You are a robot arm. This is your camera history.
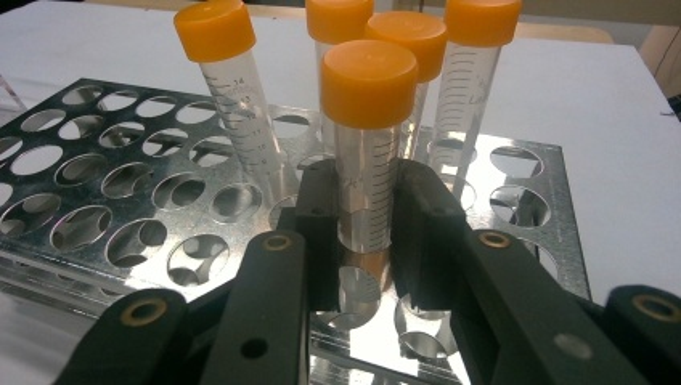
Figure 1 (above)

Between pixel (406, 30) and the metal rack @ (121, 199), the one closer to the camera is pixel (406, 30).
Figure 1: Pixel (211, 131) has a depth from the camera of 15.0 centimeters.
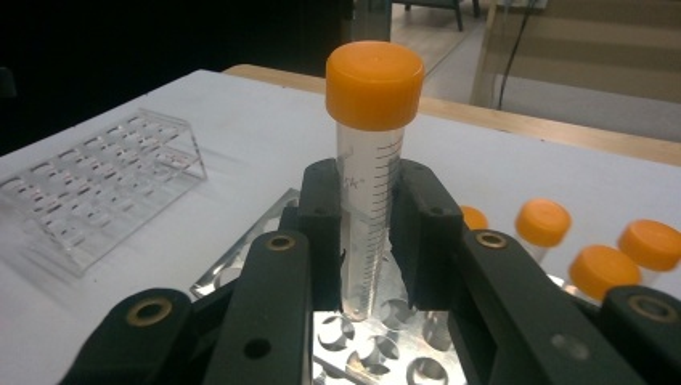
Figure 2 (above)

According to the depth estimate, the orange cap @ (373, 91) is 7.0 centimeters from the camera.
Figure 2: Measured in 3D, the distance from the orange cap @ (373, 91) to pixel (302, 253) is 3.6 centimeters.
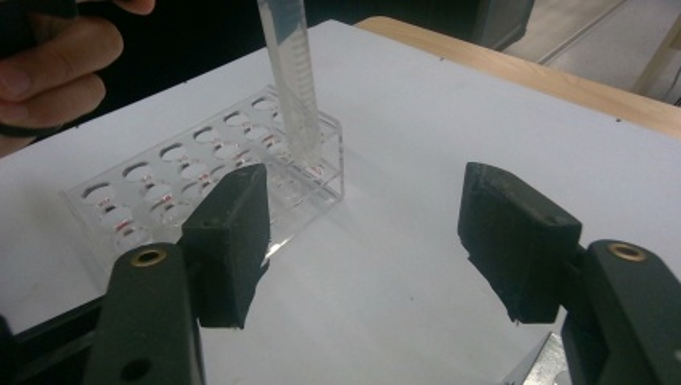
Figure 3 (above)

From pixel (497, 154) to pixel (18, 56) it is 31.4 centimeters.
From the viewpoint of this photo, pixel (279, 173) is 22.1 centimeters away.
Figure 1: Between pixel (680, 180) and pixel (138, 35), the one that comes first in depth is pixel (680, 180).
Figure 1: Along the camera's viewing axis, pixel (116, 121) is 16.0 centimeters out.
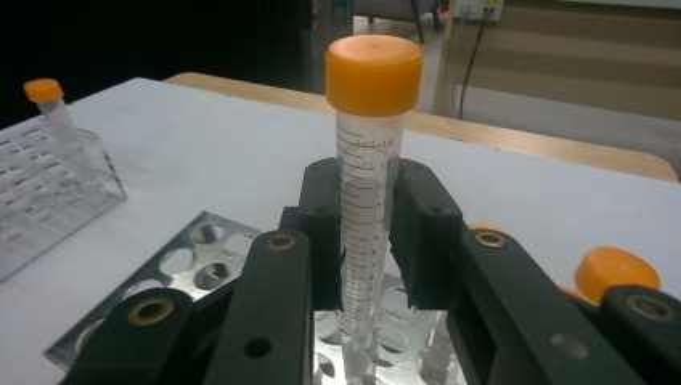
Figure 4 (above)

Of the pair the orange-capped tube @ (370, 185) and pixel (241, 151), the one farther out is pixel (241, 151).
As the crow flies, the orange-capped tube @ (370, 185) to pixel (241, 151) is 35.4 centimeters.
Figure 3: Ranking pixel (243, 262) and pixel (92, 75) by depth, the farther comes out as pixel (92, 75).
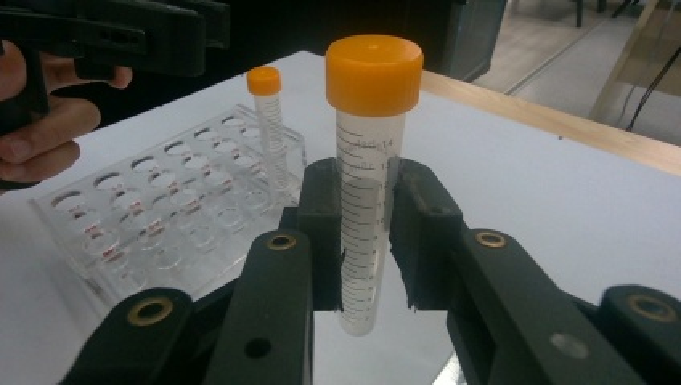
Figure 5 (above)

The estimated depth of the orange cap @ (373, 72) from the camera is 6.4 centimeters.
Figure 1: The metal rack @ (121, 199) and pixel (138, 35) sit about 39.0 centimeters from each other.
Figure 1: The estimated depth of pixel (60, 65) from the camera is 37.3 centimeters.
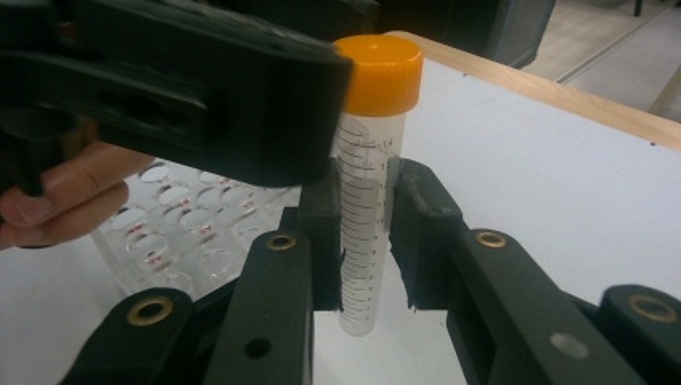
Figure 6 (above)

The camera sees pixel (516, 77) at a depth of 45.5 centimeters.
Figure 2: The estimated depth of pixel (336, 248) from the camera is 8.0 centimeters.
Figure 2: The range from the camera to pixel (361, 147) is 8.2 centimeters.
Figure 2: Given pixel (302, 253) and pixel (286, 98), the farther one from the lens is pixel (286, 98).
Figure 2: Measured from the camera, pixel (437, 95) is 215.5 centimeters away.
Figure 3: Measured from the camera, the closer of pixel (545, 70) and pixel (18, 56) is pixel (18, 56).
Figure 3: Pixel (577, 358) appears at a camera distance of 6.9 centimeters.
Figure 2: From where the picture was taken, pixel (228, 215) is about 34.8 centimeters away.
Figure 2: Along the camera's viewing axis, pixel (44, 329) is 25.7 centimeters out.
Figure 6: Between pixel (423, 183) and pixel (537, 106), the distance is 35.1 centimeters.
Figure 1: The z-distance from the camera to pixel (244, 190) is 12.6 centimeters.
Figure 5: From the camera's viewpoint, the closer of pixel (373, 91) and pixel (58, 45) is pixel (373, 91).
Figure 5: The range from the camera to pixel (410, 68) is 6.6 centimeters.
